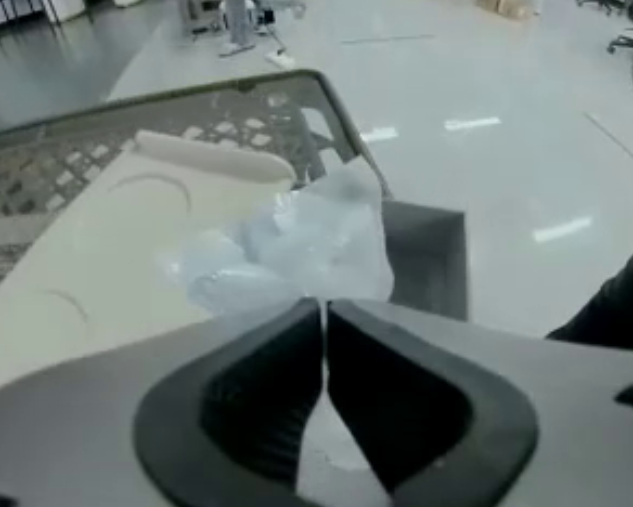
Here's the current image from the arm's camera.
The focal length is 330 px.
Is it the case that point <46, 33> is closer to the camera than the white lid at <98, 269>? No
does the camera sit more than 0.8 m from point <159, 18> Yes
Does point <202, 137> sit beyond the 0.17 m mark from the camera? Yes
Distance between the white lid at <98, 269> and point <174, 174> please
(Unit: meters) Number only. 0.08
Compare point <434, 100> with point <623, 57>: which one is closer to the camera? point <434, 100>
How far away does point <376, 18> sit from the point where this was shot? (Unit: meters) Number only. 2.18
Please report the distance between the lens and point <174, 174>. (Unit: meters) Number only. 0.22
